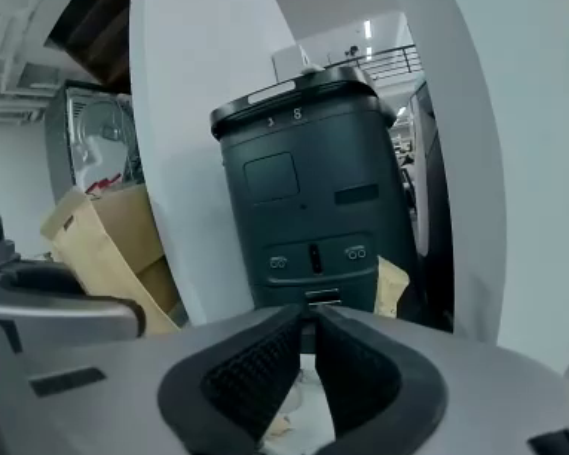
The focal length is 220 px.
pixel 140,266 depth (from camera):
66 cm
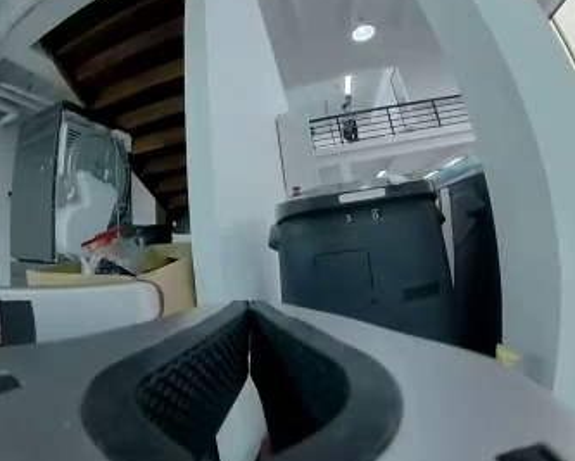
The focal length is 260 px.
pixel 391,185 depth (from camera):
68 cm
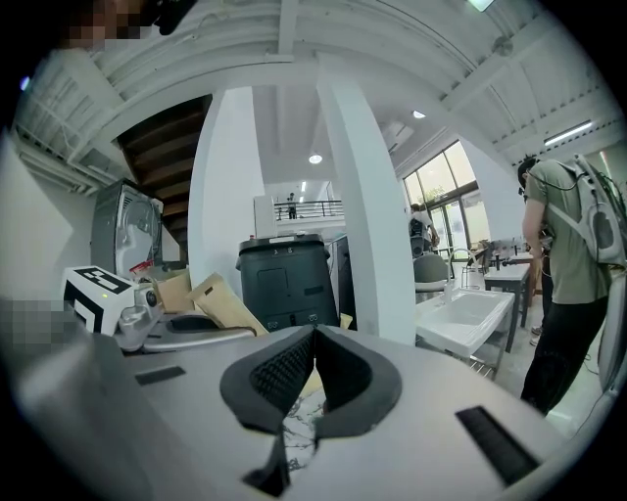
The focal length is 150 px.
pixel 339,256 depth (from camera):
120 cm
